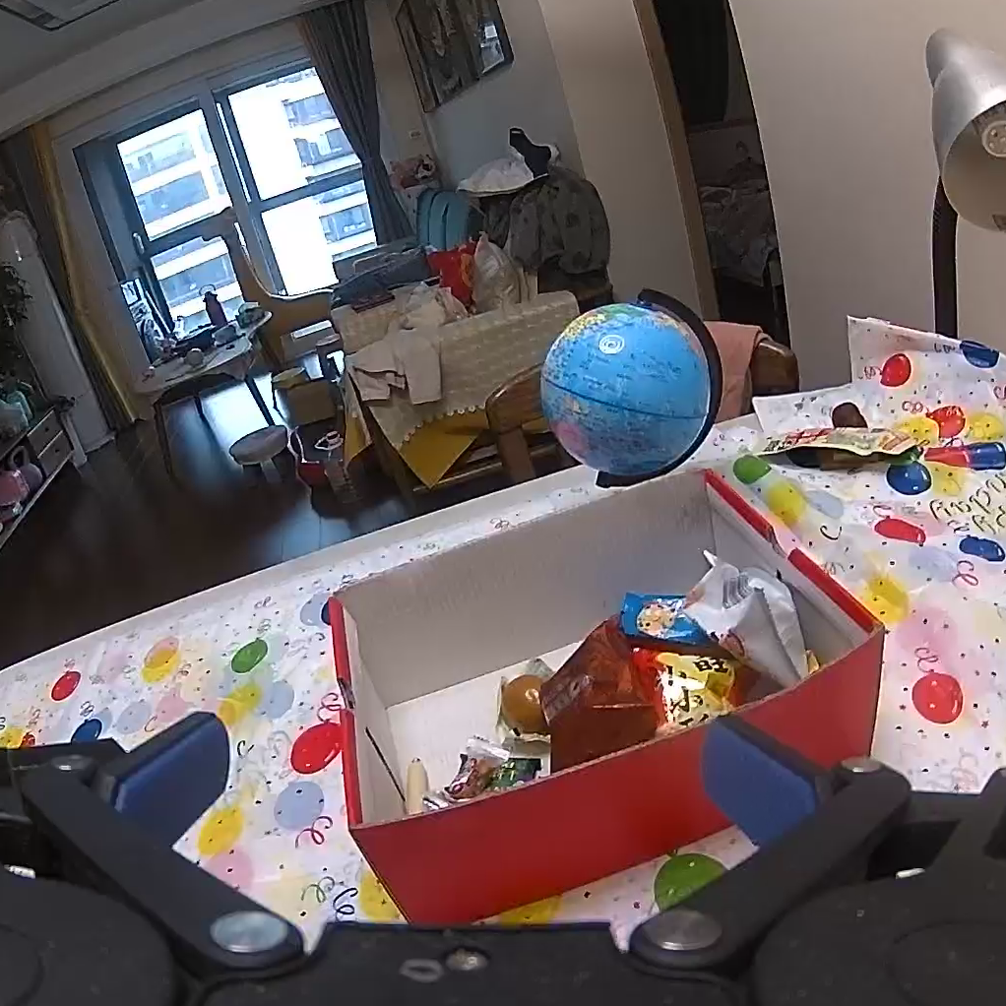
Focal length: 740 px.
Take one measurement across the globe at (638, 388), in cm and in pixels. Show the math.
Real size ≈ 13.4 cm
Endpoints: (541, 402), (710, 378)
Apparent size = √((710 − 541)² + (402 − 378)²) = 171 px
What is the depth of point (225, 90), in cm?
403.8
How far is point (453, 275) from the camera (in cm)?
242.5
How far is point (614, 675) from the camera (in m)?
0.39
